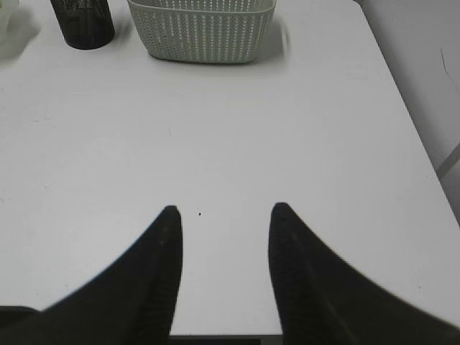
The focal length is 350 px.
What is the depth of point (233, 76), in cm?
50.3
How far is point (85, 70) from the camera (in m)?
0.50
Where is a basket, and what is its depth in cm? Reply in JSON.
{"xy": [211, 31], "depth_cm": 46.5}
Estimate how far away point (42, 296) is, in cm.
31.4
